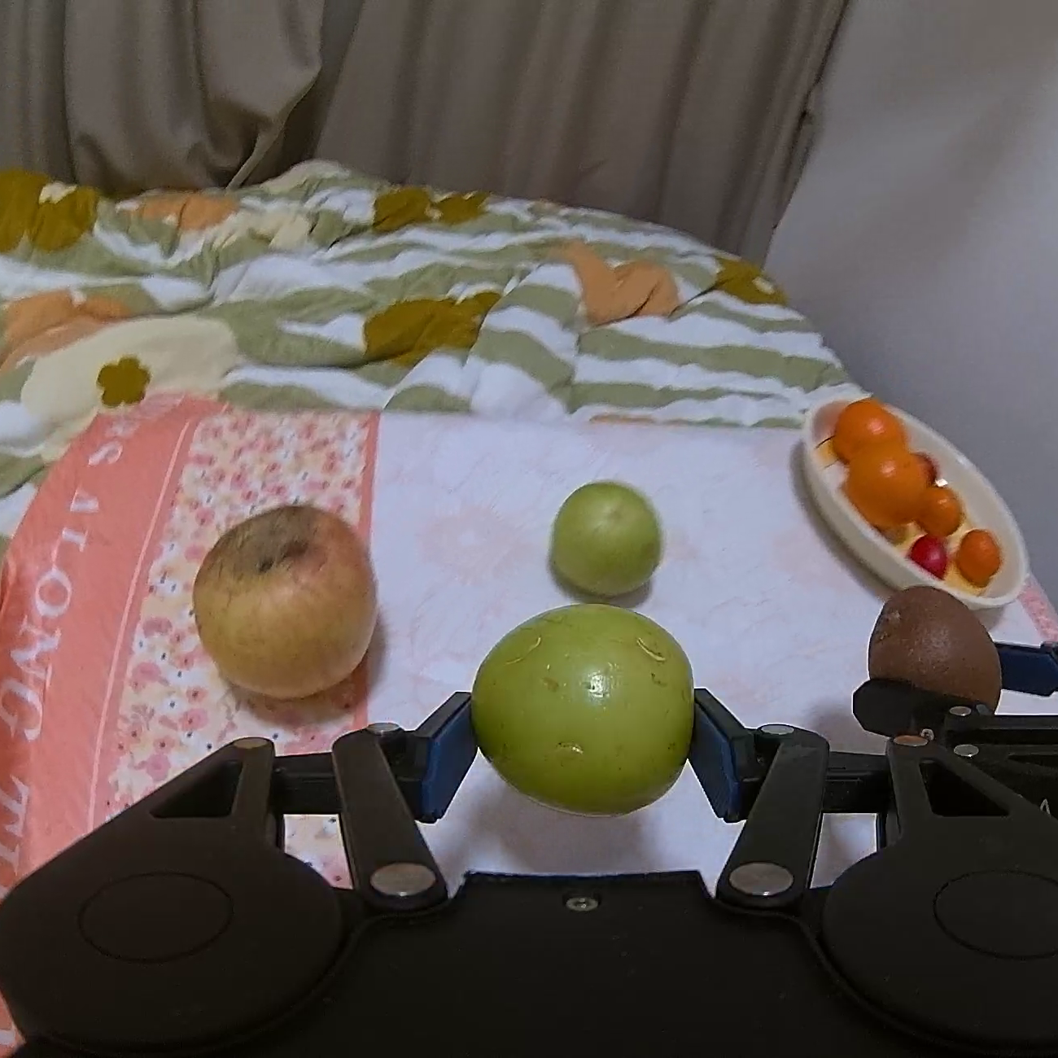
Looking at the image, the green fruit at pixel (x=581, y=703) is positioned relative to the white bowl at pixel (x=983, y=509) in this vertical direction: down.
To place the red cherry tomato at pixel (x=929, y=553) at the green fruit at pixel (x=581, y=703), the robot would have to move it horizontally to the left in the image.
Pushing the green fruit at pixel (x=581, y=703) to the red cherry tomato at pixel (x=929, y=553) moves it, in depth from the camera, farther
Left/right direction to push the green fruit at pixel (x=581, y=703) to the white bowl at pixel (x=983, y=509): right.
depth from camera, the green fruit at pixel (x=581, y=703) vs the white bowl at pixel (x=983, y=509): closer
